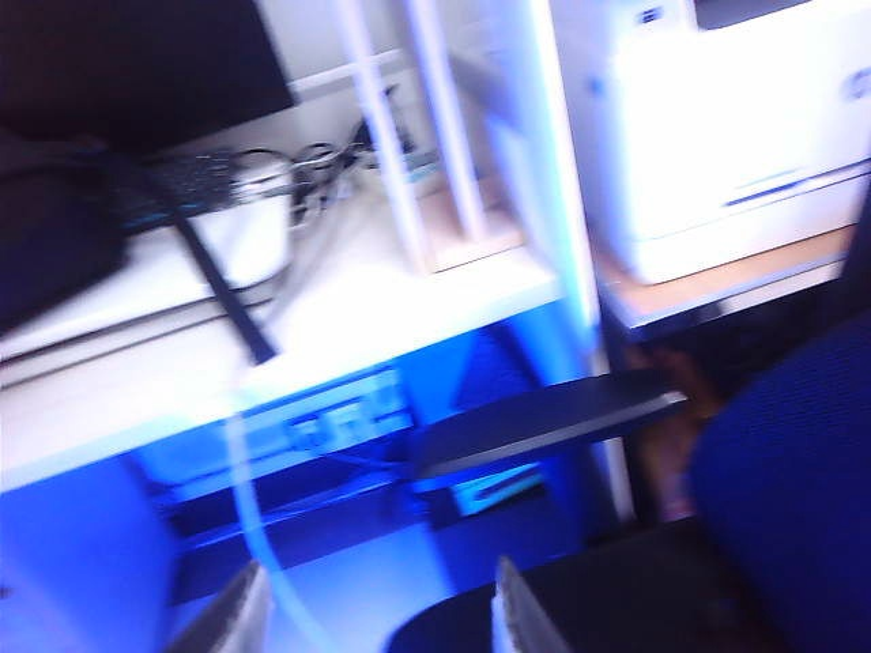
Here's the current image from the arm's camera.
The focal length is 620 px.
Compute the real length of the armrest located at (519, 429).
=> 25.5 cm
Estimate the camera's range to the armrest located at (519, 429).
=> 57.9 cm
